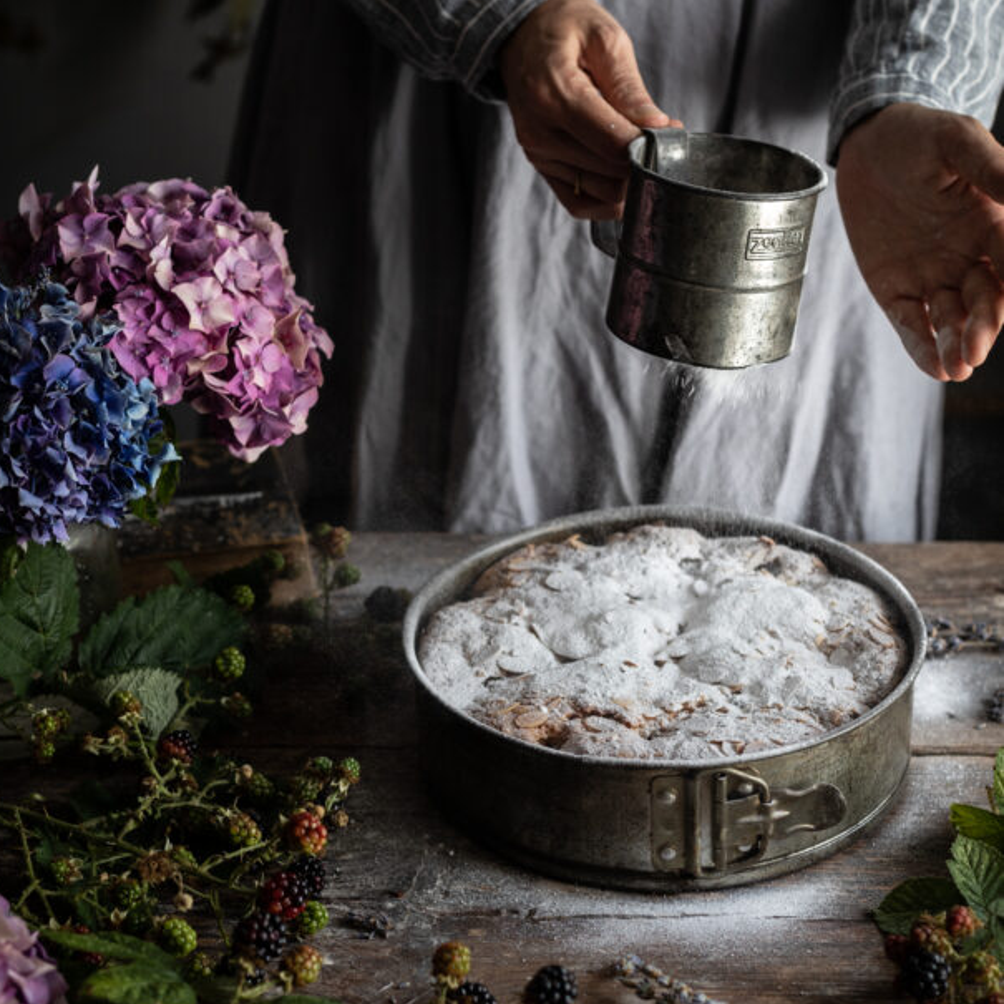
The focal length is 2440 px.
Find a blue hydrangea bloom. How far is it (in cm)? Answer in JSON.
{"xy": [38, 412], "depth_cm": 104.7}
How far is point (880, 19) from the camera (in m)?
1.346
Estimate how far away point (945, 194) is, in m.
1.216
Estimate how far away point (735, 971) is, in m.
1.041
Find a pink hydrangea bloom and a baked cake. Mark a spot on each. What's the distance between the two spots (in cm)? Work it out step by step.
Pink hydrangea bloom: at (188, 297), depth ~ 111.1 cm
Baked cake: at (664, 644), depth ~ 117.7 cm
Gap across the image ~ 27.6 cm
Depth gap = 117.7 - 111.1 = 6.6 cm
Distance = sqrt(gap across the image**2 + depth gap**2) = sqrt(27.6**2 + 6.6**2) = 28.4 cm
